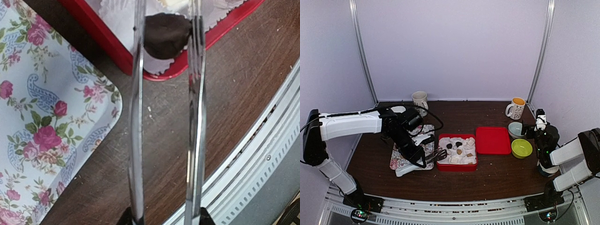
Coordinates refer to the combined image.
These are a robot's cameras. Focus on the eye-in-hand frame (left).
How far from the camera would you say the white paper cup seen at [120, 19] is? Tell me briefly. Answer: Maybe 13.5 centimetres.
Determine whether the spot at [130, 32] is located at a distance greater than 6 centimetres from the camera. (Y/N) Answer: Y
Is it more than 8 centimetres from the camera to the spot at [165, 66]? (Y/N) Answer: Y
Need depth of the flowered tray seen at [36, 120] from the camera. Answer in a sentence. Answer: The camera is 14.3 centimetres from the flowered tray seen at [36, 120].
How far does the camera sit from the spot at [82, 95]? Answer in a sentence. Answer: It's about 15.3 centimetres away.
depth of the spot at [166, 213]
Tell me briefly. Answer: Estimated at 21.8 centimetres.
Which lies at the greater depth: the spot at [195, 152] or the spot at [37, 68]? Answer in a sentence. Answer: The spot at [37, 68] is farther.
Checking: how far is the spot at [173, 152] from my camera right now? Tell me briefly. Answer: Roughly 19.9 centimetres from the viewpoint.
